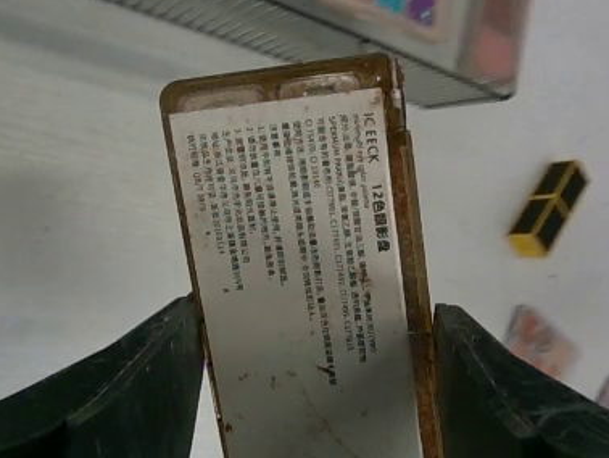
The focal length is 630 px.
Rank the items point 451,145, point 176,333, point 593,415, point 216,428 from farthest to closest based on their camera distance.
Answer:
point 451,145
point 216,428
point 176,333
point 593,415

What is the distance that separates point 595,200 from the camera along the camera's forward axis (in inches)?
19.80

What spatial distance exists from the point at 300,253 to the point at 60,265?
169mm

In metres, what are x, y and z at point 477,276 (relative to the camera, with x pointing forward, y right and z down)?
(0.421, 0.117, 0.032)

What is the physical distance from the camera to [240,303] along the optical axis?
14.1 centimetres

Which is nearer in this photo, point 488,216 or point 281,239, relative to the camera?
point 281,239

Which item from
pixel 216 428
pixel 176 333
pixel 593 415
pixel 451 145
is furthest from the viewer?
pixel 451 145

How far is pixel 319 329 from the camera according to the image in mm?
141

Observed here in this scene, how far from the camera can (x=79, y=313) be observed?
27.7 centimetres

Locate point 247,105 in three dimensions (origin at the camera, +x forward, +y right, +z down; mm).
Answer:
(134, -12, -26)

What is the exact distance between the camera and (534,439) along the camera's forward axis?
2.69 inches

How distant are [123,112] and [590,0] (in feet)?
1.306

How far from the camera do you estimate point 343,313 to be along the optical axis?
0.140 meters

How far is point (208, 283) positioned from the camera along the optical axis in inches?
5.53

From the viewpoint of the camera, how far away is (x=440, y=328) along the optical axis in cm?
13.1

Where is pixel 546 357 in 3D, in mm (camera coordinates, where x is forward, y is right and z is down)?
(460, 181, 96)

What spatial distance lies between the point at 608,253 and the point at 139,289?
1.306 feet

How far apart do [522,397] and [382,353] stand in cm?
5.7

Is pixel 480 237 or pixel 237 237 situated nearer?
pixel 237 237

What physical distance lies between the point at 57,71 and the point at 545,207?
12.48 inches

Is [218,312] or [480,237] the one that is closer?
[218,312]

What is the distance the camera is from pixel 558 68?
47.3 centimetres
